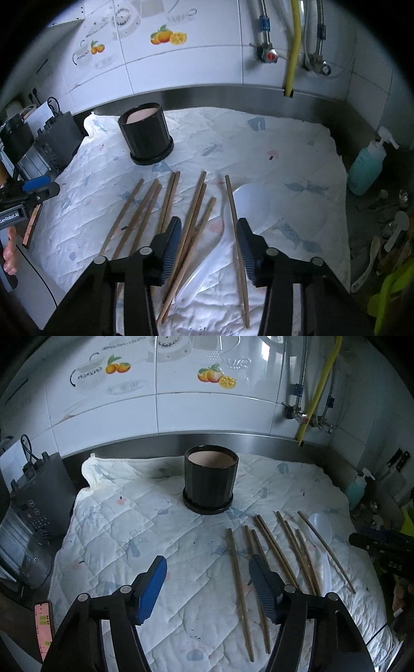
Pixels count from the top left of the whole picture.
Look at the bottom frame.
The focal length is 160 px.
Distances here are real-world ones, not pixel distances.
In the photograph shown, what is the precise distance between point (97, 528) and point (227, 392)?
0.446m

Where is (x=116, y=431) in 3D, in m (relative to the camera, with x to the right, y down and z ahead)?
(-0.239, -0.221, 0.328)

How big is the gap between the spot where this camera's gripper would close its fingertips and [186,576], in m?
0.128

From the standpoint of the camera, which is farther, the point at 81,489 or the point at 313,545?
the point at 81,489

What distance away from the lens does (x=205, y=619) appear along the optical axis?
192 mm

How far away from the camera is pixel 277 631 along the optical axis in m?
0.176

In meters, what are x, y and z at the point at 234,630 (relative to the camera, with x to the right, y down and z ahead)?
(0.038, 0.164, 0.181)

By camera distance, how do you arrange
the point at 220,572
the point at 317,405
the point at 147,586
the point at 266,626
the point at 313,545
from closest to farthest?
the point at 147,586 → the point at 266,626 → the point at 220,572 → the point at 313,545 → the point at 317,405

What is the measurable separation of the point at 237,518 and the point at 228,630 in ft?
0.711

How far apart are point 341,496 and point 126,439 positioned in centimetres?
65.7

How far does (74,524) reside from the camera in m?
0.279

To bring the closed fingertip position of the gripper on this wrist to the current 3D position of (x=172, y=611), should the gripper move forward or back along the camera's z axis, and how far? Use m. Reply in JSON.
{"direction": "forward", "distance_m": 0.067}

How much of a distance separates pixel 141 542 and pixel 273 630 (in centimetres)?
26.9

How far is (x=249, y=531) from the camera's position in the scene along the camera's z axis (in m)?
0.308

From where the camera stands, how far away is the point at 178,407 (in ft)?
1.075

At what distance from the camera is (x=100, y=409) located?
0.870 ft

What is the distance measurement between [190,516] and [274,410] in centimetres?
39.2

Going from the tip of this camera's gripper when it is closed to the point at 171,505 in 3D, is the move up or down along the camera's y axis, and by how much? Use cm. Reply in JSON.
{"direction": "up", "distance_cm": 5.5}

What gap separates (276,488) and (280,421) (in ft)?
0.722

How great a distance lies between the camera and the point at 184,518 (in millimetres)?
320

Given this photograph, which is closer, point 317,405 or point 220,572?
point 220,572

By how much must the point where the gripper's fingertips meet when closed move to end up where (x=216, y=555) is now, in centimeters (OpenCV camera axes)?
(1.7, 3.4, 13.7)

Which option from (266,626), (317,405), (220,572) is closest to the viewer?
(266,626)

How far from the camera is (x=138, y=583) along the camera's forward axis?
80mm

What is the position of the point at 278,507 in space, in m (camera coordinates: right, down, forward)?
(0.172, -0.020, 0.361)

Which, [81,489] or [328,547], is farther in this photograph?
[81,489]

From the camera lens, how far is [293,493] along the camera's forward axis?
0.402m
